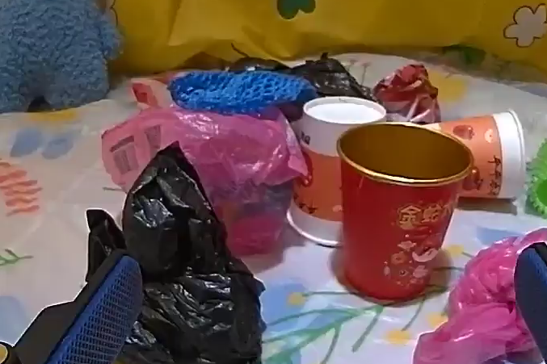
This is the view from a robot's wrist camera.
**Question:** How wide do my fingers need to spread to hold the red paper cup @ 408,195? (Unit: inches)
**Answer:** about 2.2 inches

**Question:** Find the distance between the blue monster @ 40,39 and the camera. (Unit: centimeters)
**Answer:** about 46.5 centimeters

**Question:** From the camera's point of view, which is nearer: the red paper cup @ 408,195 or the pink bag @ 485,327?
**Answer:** the pink bag

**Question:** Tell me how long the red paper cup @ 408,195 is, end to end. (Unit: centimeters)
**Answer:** about 10.0 centimeters

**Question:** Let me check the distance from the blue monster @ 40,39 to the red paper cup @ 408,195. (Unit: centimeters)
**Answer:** about 44.0 centimeters

